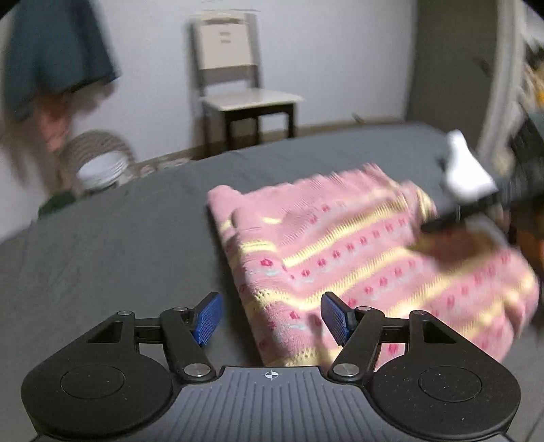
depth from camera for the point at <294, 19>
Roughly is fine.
The range from the camera to the point at <294, 19> is 121 cm.
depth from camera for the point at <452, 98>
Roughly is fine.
The range from the camera to the point at <452, 98> is 170 cm.
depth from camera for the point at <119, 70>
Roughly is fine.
The range from the camera to the point at <119, 70> is 94 cm.
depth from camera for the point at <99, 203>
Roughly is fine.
The range from the camera to the point at <99, 203> is 34 cm.
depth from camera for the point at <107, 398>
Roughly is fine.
The range from the camera to the point at <107, 398> is 4 cm.
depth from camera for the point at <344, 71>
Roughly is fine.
The range from the camera to the point at <344, 71> is 163 cm.
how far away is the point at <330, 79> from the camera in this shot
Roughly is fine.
The camera sees the point at <330, 79> at a depth of 162 cm.
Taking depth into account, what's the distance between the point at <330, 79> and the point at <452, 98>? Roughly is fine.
A straight line from the point at <330, 79> to the point at <452, 98> would be 127 cm long.
